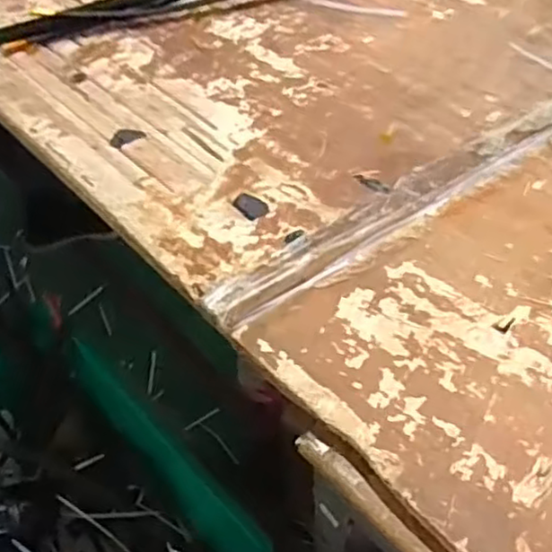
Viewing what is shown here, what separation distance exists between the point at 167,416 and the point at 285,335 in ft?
2.84

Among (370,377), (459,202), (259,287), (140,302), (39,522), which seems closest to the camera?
(370,377)

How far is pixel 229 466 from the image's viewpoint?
124.1 cm

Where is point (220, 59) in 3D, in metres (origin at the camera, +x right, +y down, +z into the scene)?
(-0.056, -0.222, 0.767)

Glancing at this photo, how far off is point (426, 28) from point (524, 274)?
391 mm

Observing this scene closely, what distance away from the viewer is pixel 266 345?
485mm

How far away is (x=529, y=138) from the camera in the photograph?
2.131 feet

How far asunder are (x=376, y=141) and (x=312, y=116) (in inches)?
2.88

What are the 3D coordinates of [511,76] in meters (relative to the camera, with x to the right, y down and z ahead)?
(0.241, -0.198, 0.724)

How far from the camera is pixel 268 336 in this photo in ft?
1.61

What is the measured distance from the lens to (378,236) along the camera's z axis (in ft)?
1.83

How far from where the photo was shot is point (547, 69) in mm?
734

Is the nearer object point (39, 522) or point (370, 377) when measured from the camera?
point (370, 377)

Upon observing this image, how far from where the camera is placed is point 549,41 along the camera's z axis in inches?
30.39

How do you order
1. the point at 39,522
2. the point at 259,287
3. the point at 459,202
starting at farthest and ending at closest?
the point at 39,522 > the point at 459,202 > the point at 259,287

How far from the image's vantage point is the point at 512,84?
715 mm

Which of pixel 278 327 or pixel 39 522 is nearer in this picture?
pixel 278 327

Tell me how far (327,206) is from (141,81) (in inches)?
10.74

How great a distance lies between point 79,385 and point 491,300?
2.147 ft

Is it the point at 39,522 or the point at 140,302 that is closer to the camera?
the point at 39,522

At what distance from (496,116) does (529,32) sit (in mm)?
177

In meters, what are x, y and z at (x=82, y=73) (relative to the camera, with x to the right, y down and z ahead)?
(-0.198, -0.203, 0.756)

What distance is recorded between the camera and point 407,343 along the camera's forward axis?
1.585 ft
